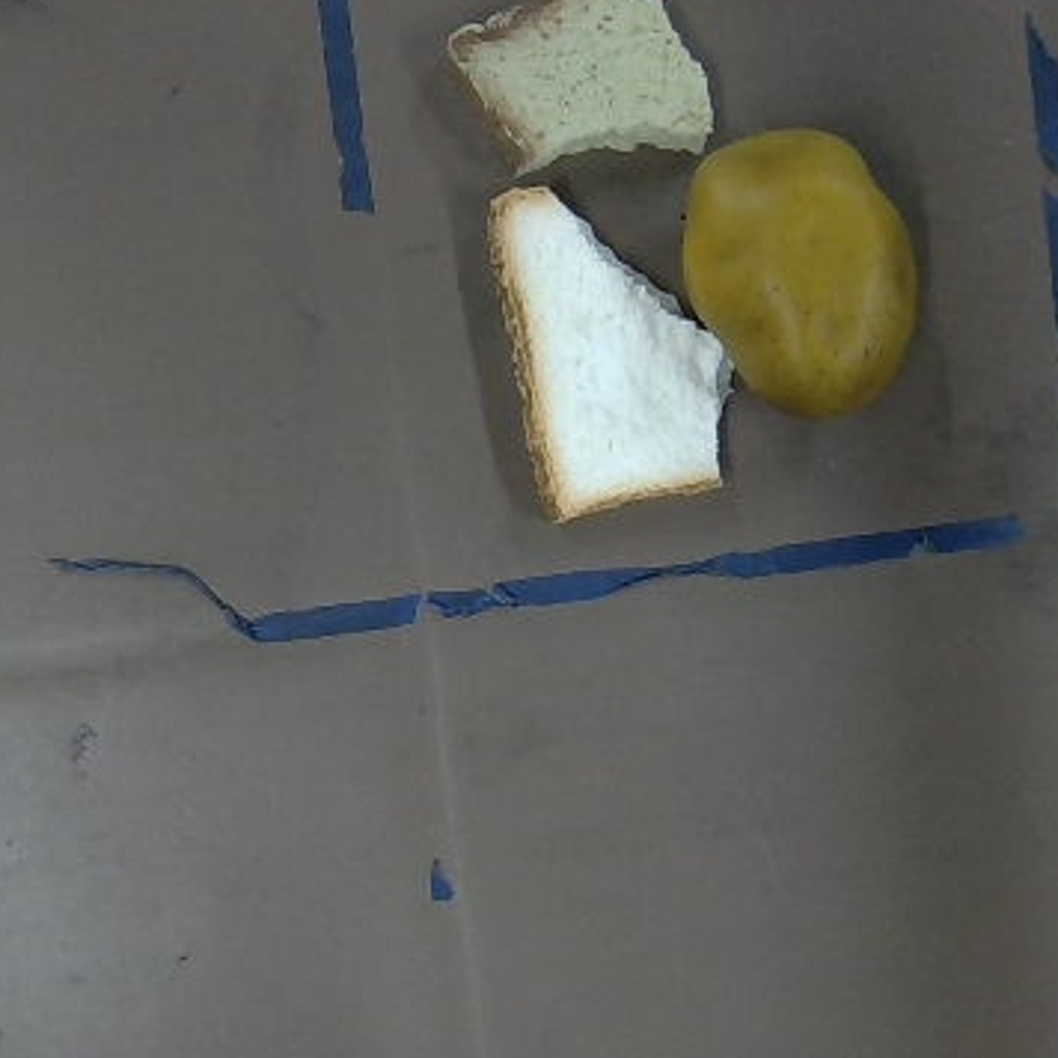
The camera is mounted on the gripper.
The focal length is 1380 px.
The physical width of the bread slice at (619,378) comes out to 2.4 inches.
The depth of the bread slice at (619,378) is 17.9 inches.
Physically, the bread slice at (619,378) is about 3.5 inches in length.
